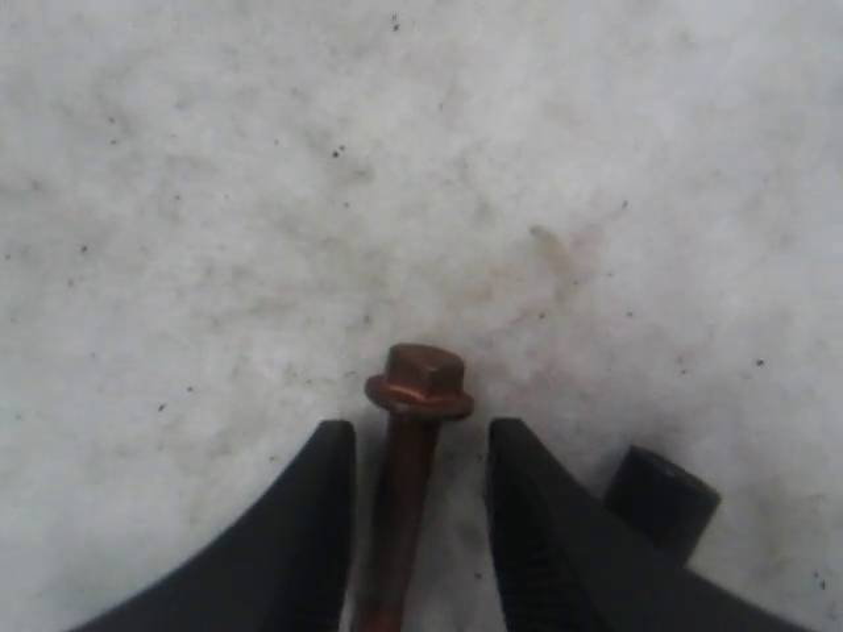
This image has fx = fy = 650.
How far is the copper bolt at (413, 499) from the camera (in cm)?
12.5
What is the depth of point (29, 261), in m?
0.124
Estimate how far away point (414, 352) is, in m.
0.120
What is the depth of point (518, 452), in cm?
10.1
